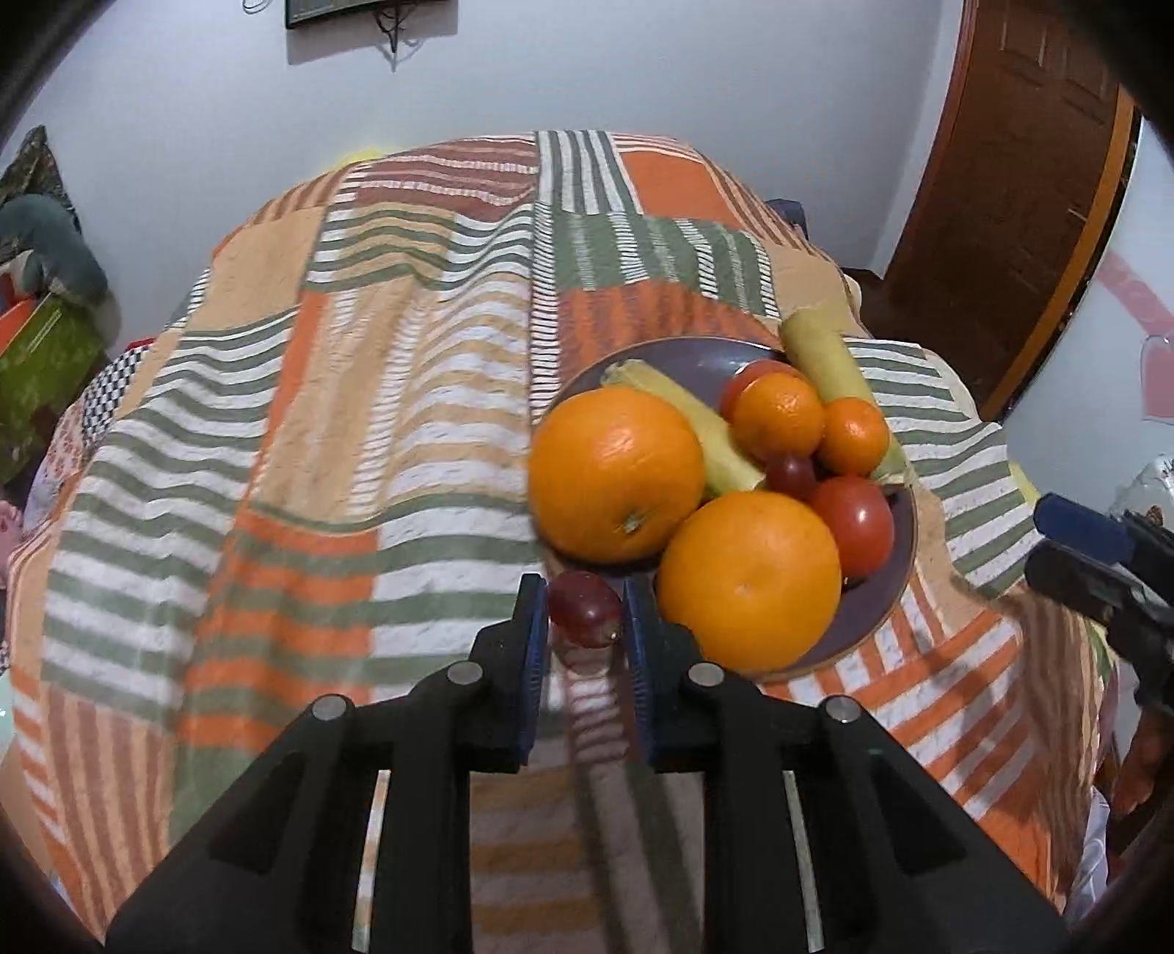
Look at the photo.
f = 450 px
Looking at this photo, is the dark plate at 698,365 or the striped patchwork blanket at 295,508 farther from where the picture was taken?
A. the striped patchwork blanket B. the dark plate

B

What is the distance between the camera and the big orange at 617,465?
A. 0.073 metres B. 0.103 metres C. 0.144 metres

C

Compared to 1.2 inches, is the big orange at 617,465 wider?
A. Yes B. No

A

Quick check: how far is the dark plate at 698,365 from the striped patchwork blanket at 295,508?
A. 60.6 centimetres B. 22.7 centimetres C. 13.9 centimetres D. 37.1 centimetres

B

